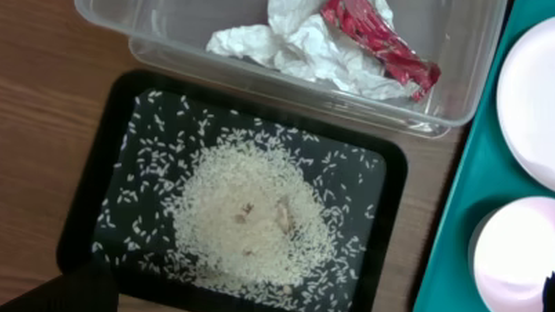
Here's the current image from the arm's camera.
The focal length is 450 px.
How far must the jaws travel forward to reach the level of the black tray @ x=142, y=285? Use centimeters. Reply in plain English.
In the gripper's forward direction, the gap from the tips to the black tray measures 23.1 centimetres.
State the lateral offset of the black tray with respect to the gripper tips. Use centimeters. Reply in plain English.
The horizontal offset in the image from the tool tip to the black tray is 17.3 centimetres to the left.
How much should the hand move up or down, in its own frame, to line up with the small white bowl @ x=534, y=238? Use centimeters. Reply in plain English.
For the arm to point straight at the small white bowl @ x=534, y=238, its up/down shift in the gripper's frame is 22.4 centimetres down.
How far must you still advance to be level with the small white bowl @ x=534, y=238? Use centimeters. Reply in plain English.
The axial distance from the jaws to the small white bowl @ x=534, y=238 is 28.1 centimetres.
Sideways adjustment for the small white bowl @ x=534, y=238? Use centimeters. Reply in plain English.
In the left-right direction, the small white bowl @ x=534, y=238 is displaced from the claw by 20.2 centimetres to the right.
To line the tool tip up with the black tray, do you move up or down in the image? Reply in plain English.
In the wrist camera image, pointing straight at the black tray requires the gripper to move down.
